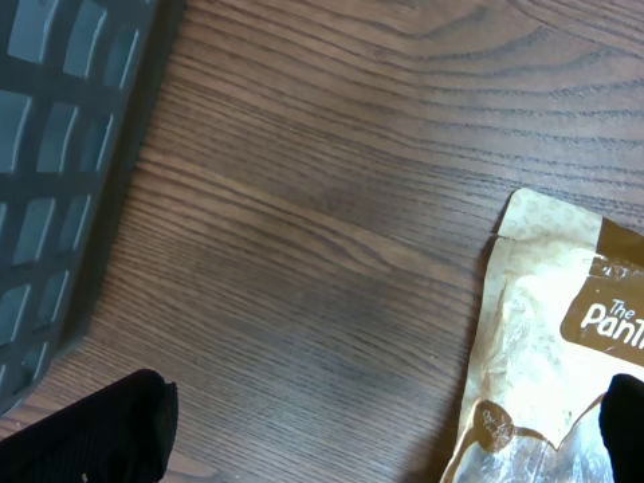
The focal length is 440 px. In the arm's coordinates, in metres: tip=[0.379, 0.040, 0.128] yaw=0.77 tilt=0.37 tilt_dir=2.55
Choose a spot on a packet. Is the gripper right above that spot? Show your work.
Packet: at (609, 302)
Where the gripper would land: (396, 283)
Gap right in the image ≈ 0.099 m
Gap up in the image ≈ -0.003 m
Image right, in the arm's axes = (cos(yaw), sin(yaw)) = (cos(0.77), sin(0.77)) = (0.718, 0.696)
Image up, in the arm's axes = (-sin(yaw), cos(yaw)) = (-0.696, 0.718)
Move = gap right * image right + gap up * image up = 0.099 * (0.718, 0.696) + (-0.003) * (-0.696, 0.718) = (0.073, 0.067) m
Goal = tip + move = (0.379, 0.040) + (0.073, 0.067) = (0.452, 0.107) m
Length of the move = sqrt(0.073^2 + 0.067^2) = 0.099 m
Lined up (within 0.02 m)? 0.099 >= 0.02, so no
